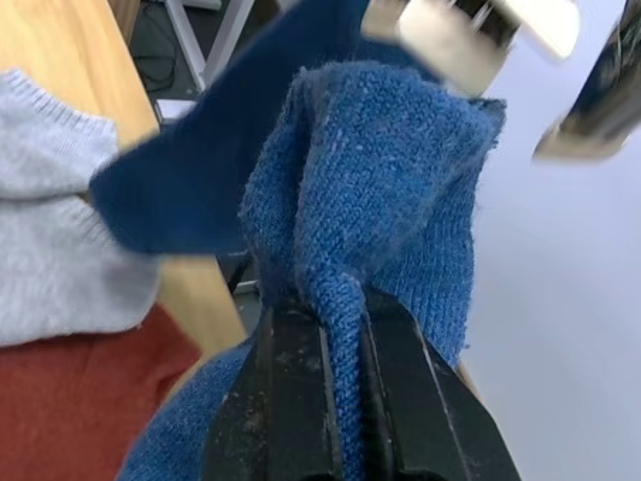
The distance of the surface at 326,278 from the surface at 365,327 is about 9 millimeters.
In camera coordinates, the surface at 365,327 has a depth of 80 millimeters.
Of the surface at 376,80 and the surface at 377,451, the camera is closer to the surface at 377,451.
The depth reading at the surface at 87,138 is 298 millimeters.
